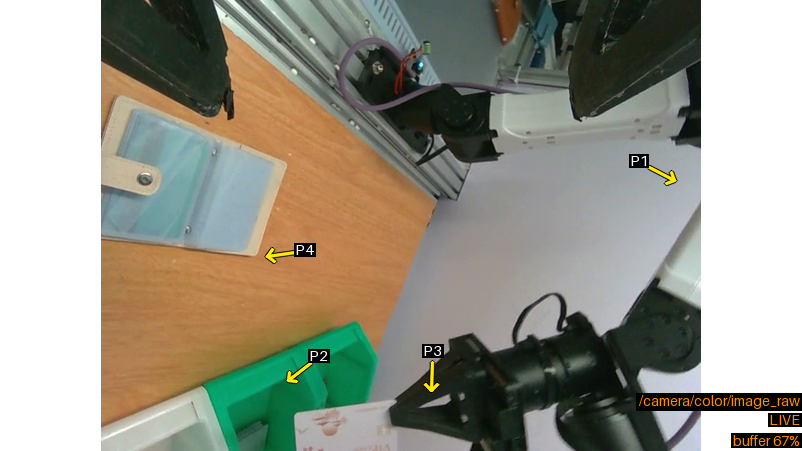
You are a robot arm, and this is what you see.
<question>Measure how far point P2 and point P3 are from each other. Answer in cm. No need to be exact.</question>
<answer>23</answer>
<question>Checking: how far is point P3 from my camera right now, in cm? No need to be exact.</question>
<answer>31</answer>
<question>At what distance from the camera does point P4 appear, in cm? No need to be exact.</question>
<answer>41</answer>
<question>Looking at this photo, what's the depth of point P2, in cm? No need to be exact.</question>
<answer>45</answer>
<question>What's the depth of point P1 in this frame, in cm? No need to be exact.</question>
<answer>64</answer>
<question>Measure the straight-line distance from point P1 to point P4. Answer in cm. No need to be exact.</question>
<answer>68</answer>
